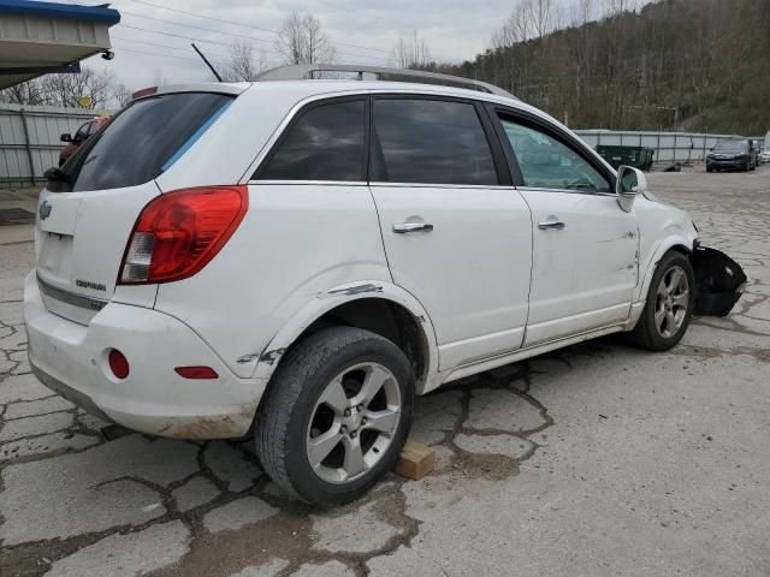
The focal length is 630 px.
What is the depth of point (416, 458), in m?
2.867
